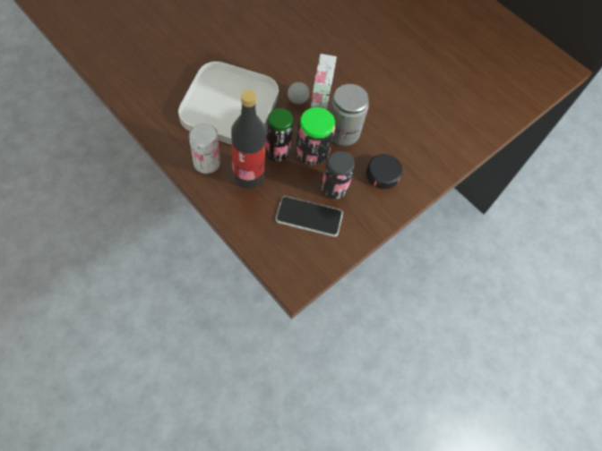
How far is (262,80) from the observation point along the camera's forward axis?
1526 millimetres

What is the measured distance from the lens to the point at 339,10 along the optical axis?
1676mm

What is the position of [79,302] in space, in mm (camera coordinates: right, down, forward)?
(-824, 288, 2085)

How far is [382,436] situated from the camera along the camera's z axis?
1968 mm

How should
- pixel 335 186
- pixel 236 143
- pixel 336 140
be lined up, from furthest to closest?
pixel 336 140 > pixel 335 186 > pixel 236 143

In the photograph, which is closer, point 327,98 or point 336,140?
point 327,98

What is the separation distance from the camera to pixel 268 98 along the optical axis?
150.4 centimetres

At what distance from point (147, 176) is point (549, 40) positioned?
5.110 ft

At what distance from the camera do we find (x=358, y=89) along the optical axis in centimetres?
136.1

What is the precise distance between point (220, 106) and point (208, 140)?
0.744 feet

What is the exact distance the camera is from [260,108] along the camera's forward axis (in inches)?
58.54

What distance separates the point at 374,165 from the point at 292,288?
373mm

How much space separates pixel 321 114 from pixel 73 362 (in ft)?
4.293

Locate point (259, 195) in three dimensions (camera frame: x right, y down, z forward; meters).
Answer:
(-0.101, -0.073, 1.373)

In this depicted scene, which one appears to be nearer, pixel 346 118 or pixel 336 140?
pixel 346 118

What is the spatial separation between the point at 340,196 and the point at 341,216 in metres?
0.053

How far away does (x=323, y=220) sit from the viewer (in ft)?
4.421

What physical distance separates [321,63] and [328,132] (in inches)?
6.62

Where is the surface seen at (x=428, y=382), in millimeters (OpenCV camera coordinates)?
(460, 567, 2065)

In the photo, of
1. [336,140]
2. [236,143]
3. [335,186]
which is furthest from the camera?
[336,140]

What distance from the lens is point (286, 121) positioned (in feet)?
4.277

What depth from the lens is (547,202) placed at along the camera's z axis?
2.456 metres
